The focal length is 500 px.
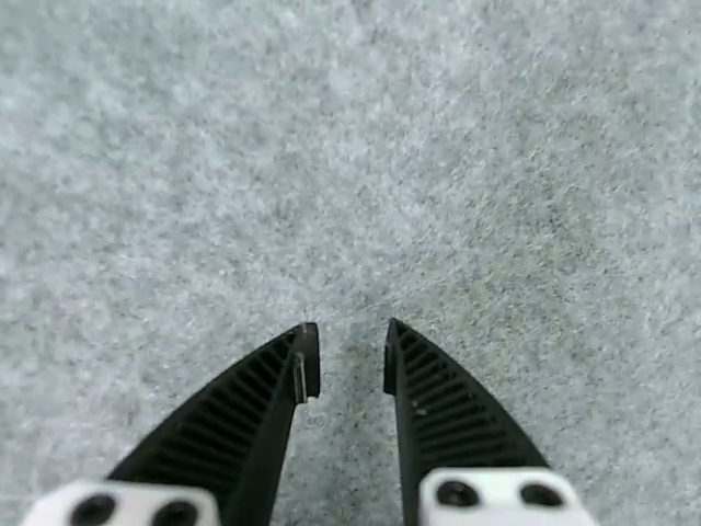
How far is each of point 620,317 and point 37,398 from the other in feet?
0.63

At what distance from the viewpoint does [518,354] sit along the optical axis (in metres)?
0.17

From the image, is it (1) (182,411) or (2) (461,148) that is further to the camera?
(2) (461,148)

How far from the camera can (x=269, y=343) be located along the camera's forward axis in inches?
4.69

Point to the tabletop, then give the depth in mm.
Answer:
[329,132], 142 mm

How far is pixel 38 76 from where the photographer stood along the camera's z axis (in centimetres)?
12.9

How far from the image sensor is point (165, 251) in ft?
0.47

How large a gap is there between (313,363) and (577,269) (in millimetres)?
102

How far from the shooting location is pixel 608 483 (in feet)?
0.65

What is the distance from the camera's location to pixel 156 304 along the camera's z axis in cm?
14.7

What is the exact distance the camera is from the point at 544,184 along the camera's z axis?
160mm

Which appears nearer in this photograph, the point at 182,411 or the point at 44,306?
the point at 182,411

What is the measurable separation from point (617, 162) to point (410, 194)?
71 millimetres

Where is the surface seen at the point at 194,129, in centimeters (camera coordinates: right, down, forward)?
(-3.9, -3.5, 13.8)

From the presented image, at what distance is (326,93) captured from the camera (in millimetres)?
139

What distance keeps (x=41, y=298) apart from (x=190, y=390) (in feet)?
0.16

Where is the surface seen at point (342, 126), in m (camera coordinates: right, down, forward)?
(0.002, -0.037, 0.142)

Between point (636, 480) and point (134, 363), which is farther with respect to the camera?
point (636, 480)
